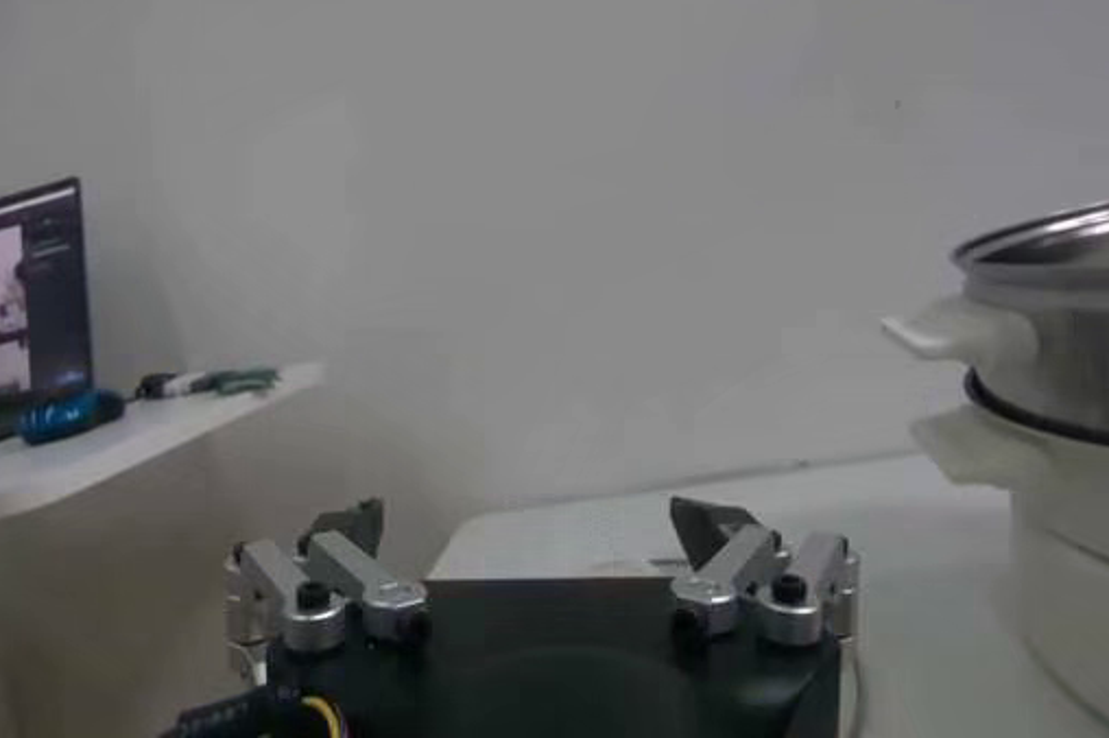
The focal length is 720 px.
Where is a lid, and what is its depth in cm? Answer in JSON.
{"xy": [1107, 245], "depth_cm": 42.0}
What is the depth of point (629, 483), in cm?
74.8
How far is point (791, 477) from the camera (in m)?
0.70
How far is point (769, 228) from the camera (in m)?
0.67
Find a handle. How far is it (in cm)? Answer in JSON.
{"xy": [968, 332], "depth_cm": 31.7}
